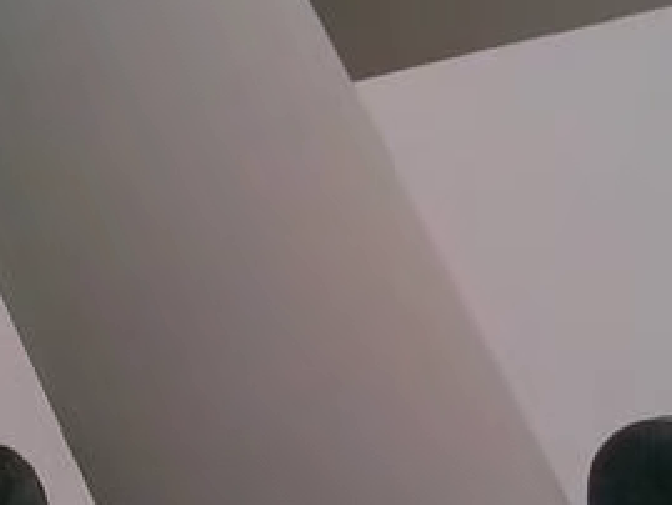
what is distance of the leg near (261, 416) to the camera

Maybe 7.8 centimeters.

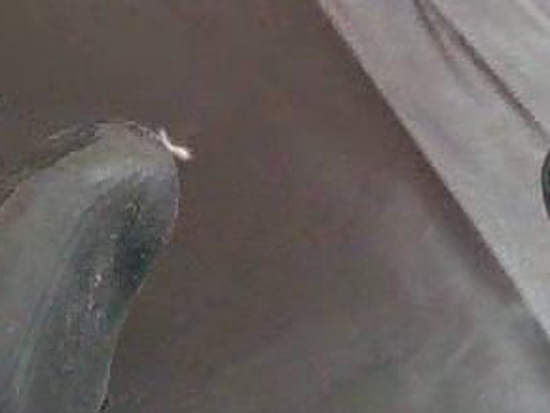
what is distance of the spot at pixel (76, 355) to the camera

Maybe 7.5 centimeters.

